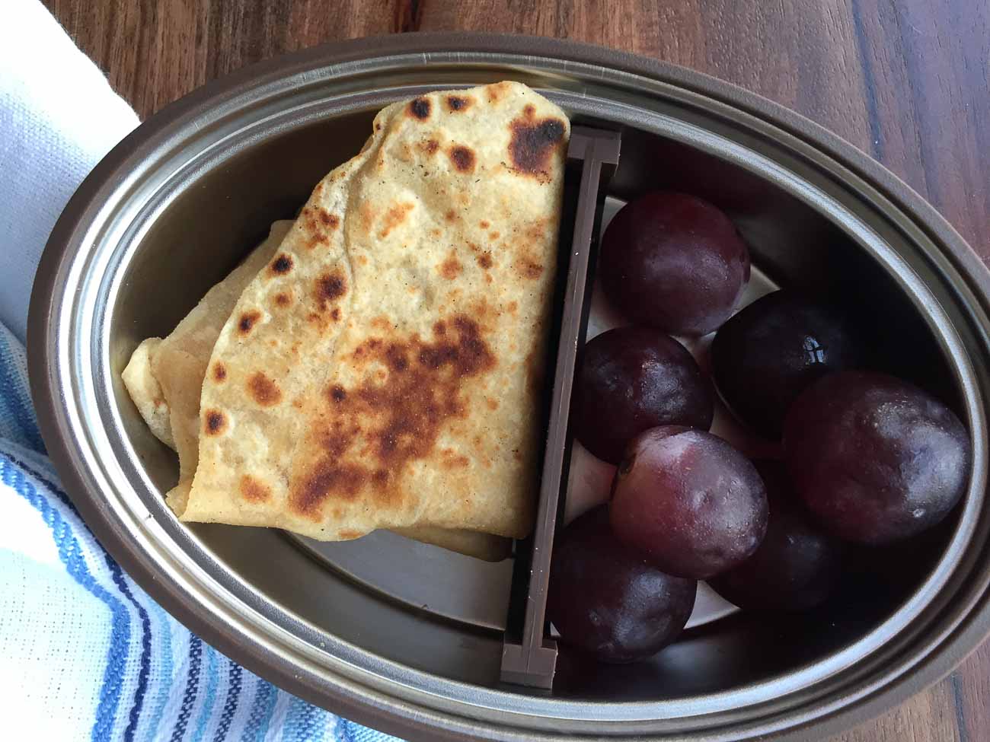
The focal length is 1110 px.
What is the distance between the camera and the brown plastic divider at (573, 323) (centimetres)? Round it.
18 cm

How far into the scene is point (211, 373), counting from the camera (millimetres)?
186 mm

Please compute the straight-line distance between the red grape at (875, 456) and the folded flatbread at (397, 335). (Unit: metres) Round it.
0.08 m

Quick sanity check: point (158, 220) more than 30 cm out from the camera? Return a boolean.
False

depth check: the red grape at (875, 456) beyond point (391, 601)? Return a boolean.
False

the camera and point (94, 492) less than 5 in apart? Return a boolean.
False

